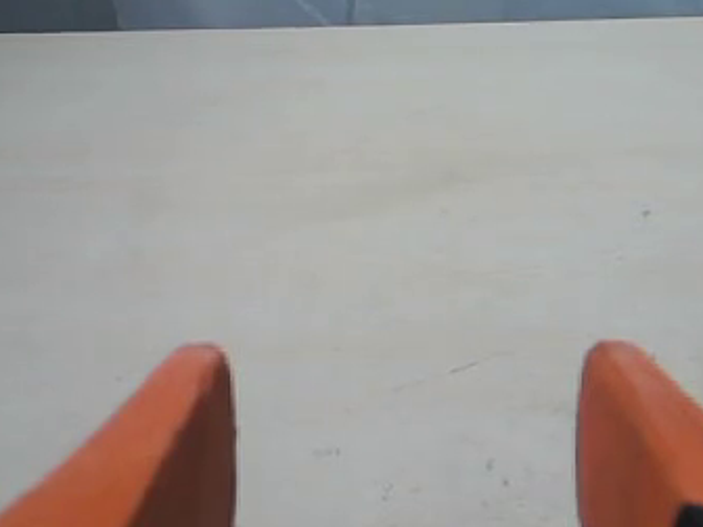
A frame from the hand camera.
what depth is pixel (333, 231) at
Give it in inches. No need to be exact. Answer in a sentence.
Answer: Measured from the camera, pixel (333, 231) is 19 in away.
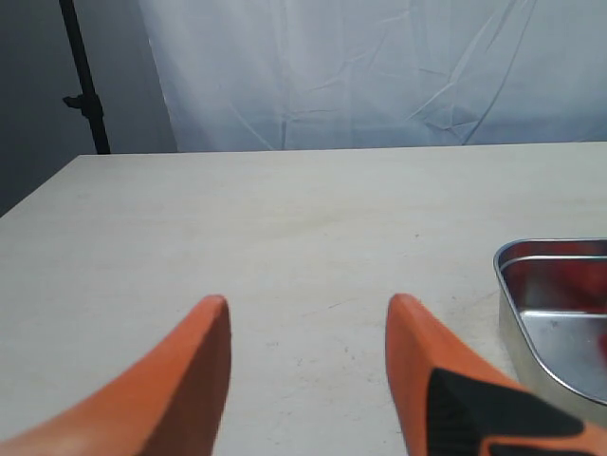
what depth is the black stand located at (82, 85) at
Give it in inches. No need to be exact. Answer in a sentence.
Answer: Measured from the camera, the black stand located at (82, 85) is 29 in away.
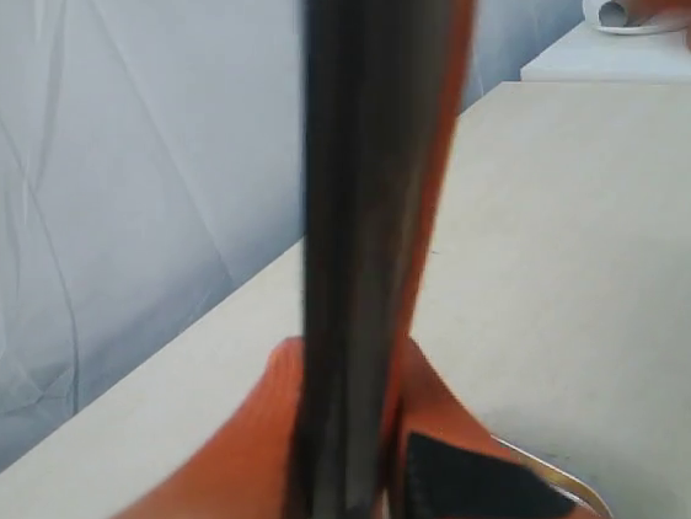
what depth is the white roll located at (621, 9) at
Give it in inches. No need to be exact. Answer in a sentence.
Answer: Measured from the camera, the white roll located at (621, 9) is 41 in away.
